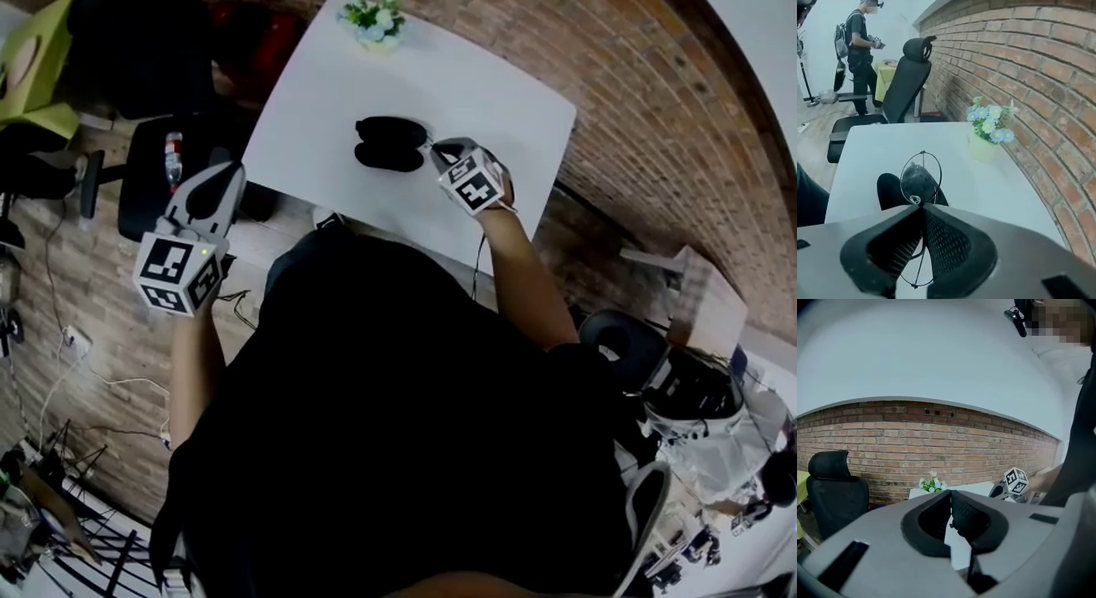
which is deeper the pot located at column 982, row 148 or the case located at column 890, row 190 the pot
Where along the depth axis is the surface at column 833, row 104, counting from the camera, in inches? approx. 64.7 inches
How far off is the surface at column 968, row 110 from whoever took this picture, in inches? approx. 17.8 inches
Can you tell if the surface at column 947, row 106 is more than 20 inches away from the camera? yes
